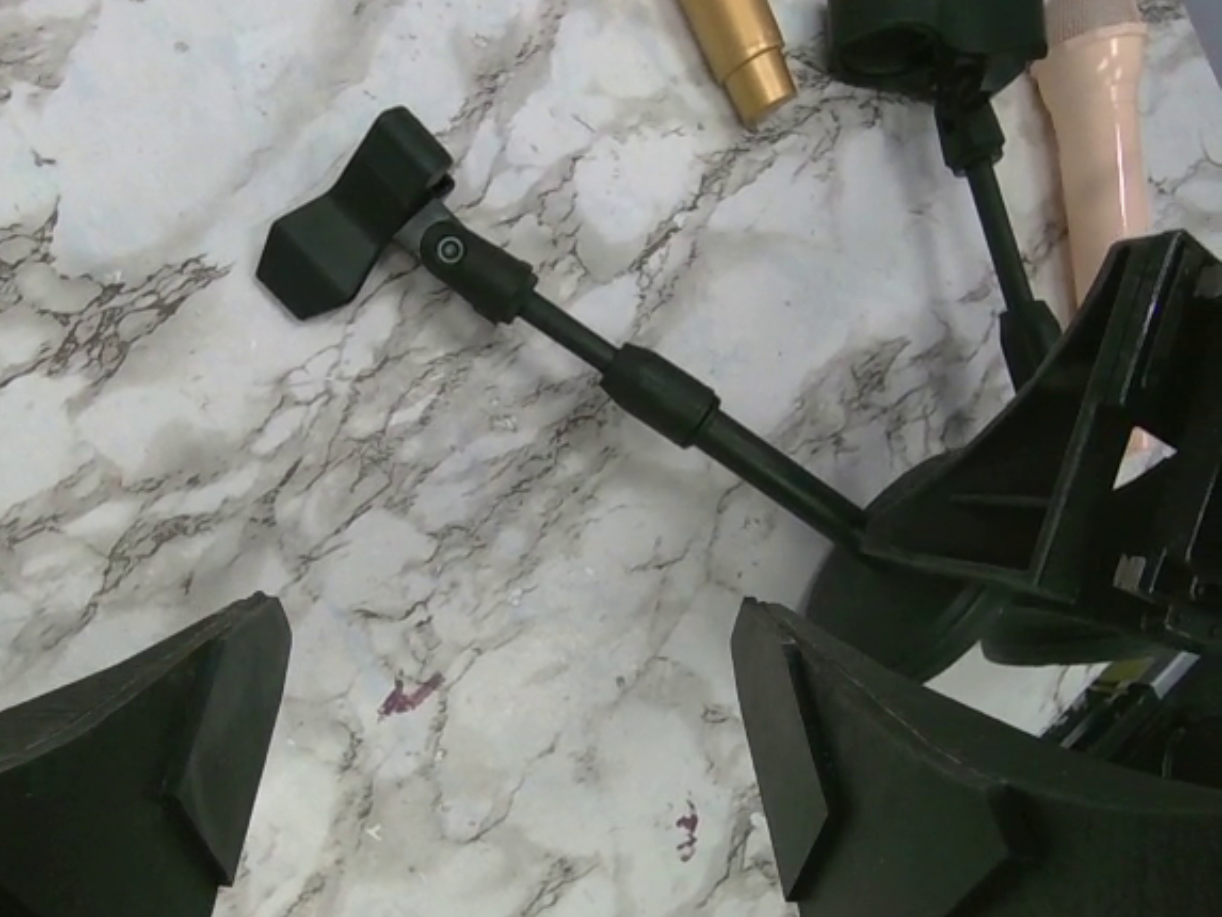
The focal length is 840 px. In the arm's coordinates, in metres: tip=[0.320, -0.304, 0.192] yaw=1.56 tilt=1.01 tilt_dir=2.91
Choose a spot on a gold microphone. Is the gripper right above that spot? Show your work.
Gold microphone: pixel (736, 26)
Going straight down, the gripper lands at: (371, 611)
Offset right in the image ≈ 0.140 m
Offset up in the image ≈ 0.245 m
Image right, in the arm's axes = (cos(yaw), sin(yaw)) = (cos(1.56), sin(1.56)) = (0.011, 1.000)
Image up, in the arm's axes = (-sin(yaw), cos(yaw)) = (-1.000, 0.011)
Move = offset right * image right + offset up * image up = 0.140 * (0.011, 1.000) + 0.245 * (-1.000, 0.011) = (-0.243, 0.143) m
Target = tip + move = (0.320, -0.304) + (-0.243, 0.143) = (0.077, -0.161) m
Length of the move = sqrt((-0.243)^2 + 0.143^2) = 0.282 m
Lined up (within 0.02 m)? 0.282 >= 0.02, so no
